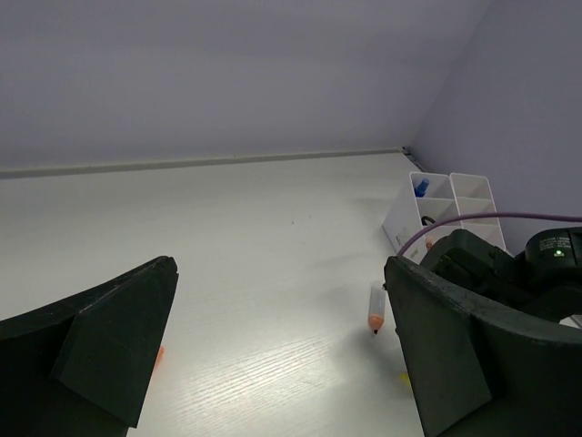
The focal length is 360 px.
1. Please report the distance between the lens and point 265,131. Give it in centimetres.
79.1 centimetres.
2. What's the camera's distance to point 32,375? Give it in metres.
Looks like 0.070 metres.
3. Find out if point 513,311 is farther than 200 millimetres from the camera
no
